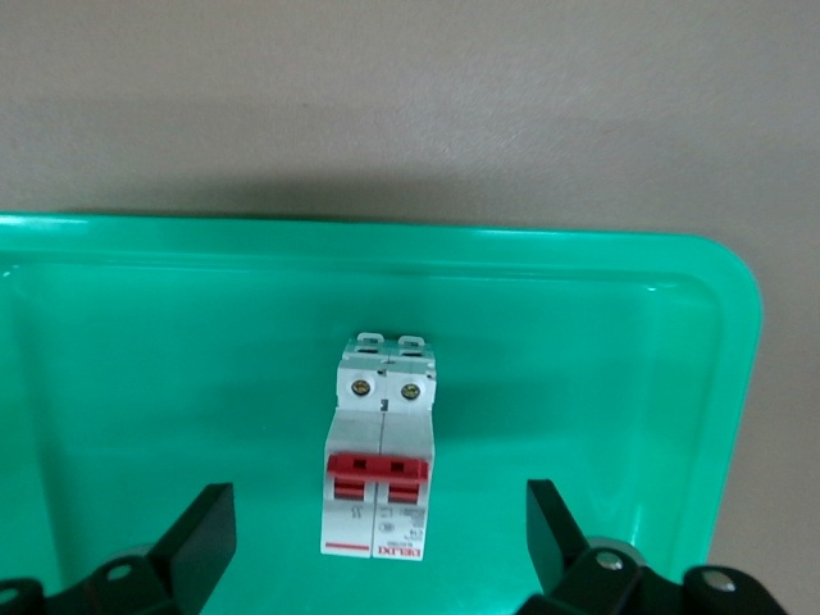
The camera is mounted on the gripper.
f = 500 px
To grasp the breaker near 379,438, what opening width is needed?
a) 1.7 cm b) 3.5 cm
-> b
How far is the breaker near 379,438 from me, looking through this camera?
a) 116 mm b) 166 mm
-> b
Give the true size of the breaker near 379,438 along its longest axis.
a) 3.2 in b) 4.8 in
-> a
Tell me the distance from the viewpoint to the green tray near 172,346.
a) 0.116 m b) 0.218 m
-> b
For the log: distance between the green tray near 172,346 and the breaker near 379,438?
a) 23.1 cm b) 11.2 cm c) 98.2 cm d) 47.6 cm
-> b
